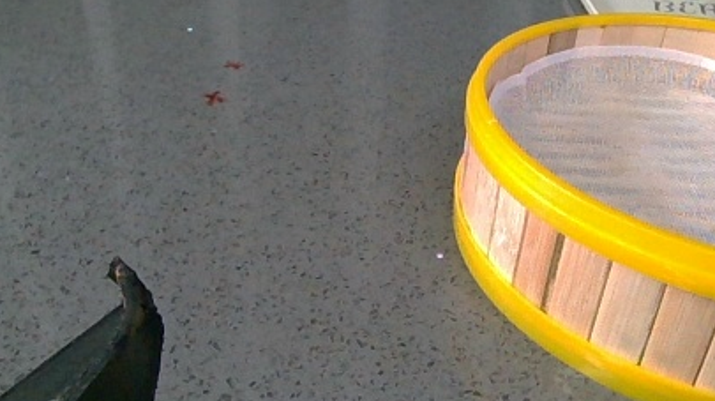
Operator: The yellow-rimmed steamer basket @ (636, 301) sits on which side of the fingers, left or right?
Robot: Right.
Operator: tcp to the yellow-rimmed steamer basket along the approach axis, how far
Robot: Around 9.9 centimetres.
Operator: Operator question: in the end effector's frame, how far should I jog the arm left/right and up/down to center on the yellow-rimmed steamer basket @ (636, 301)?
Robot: 7.3 centimetres right, then 8.2 centimetres down.
